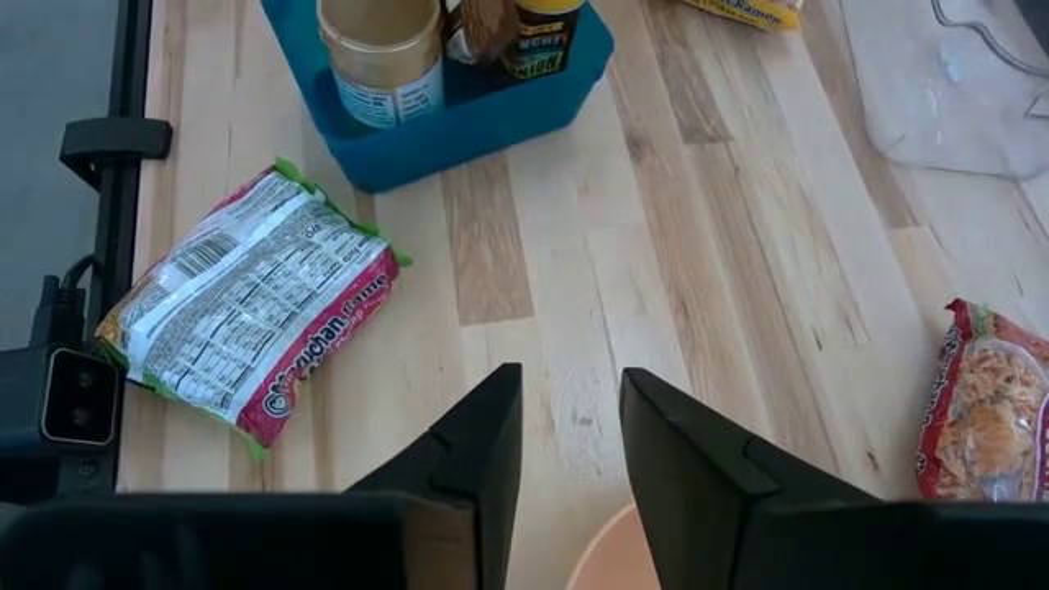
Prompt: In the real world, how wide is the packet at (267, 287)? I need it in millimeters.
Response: About 127 millimeters across.

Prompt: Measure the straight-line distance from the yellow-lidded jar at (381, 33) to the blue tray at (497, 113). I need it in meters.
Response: Best guess: 0.087 meters.

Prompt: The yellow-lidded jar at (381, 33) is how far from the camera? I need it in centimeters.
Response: Its depth is about 25.1 centimeters.

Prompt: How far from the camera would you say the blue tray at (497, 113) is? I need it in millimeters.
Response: 319 millimeters from the camera.

